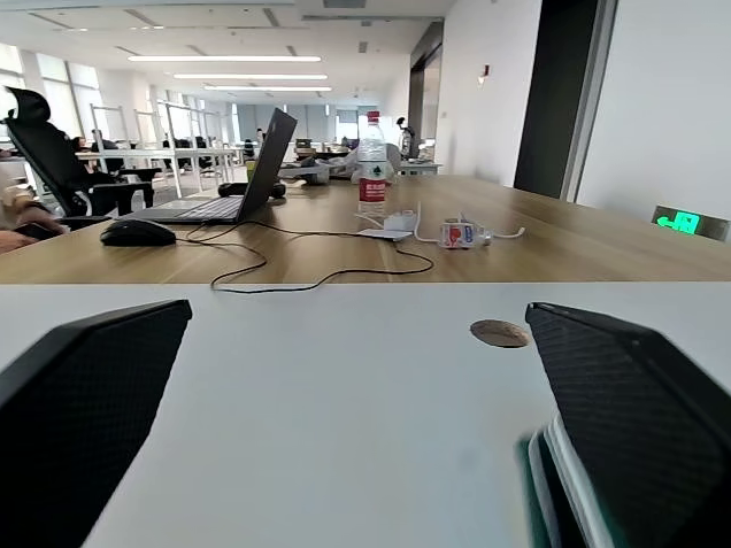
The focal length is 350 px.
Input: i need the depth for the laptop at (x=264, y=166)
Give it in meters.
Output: 0.754 m, roughly.
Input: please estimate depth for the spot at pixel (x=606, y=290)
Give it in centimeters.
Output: I'd estimate 40.1 cm.
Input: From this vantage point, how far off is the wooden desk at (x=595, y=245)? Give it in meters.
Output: 0.592 m.
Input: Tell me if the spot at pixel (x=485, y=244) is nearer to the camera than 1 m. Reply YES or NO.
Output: YES
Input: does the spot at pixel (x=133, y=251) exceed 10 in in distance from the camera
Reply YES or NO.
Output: YES
